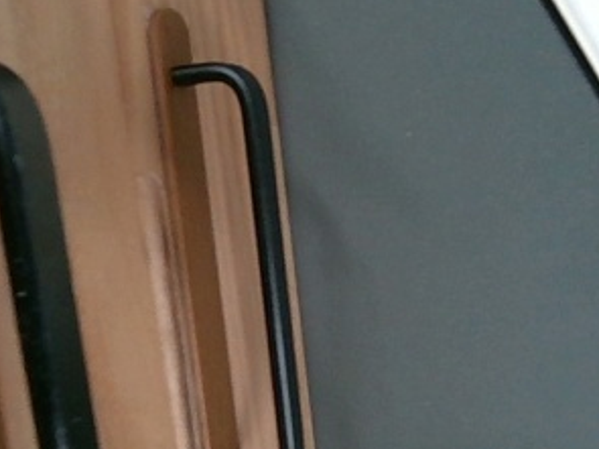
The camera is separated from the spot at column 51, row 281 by 143 millimeters.
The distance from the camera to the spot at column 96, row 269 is 231 millimeters.
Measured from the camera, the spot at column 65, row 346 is 145 millimeters away.
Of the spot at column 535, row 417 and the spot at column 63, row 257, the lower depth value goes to the spot at column 63, row 257.
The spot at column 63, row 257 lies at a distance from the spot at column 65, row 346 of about 17 millimeters.
